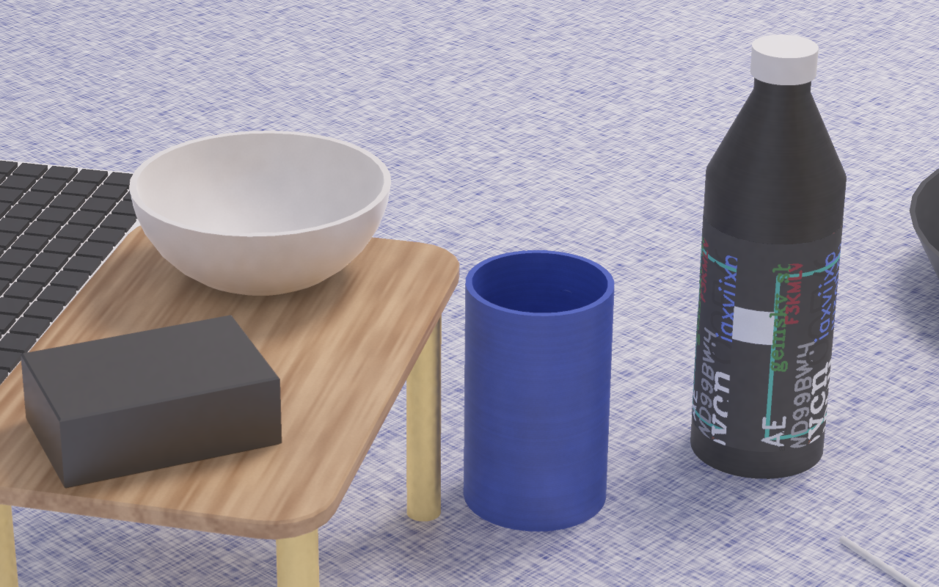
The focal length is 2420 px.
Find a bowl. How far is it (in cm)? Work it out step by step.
Location: (260, 202)
Edges: (136, 213), (384, 213)
Size in the image = 384 - 136 = 248 px
Real size ~ 10.5 cm
Distance from the camera = focal length * real size / size in the image = 2420 * 10.5 / 248 = 102.5 cm
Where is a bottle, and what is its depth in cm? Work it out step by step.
Location: (769, 275)
Edges: (751, 478), (787, 35)
Size in the image = sqrt((787 - 751)**2 + (478 - 35)**2) = 444 px
Real size ~ 21.4 cm
Distance from the camera = focal length * real size / size in the image = 2420 * 21.4 / 444 = 116.6 cm
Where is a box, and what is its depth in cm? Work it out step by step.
Location: (150, 400)
Edges: (30, 423), (278, 377)
Size in the image = sqrt((278 - 30)**2 + (423 - 377)**2) = 252 px
Real size ~ 9.9 cm
Distance from the camera = focal length * real size / size in the image = 2420 * 9.9 / 252 = 95.1 cm
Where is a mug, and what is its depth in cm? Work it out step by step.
Location: (537, 389)
Edges: (537, 530), (540, 250)
Size in the image = sqrt((540 - 537)**2 + (530 - 250)**2) = 280 px
Real size ~ 13.0 cm
Distance from the camera = focal length * real size / size in the image = 2420 * 13.0 / 280 = 112.4 cm
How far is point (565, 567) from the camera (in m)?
1.087
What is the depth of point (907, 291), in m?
1.340
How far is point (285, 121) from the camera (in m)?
1.552
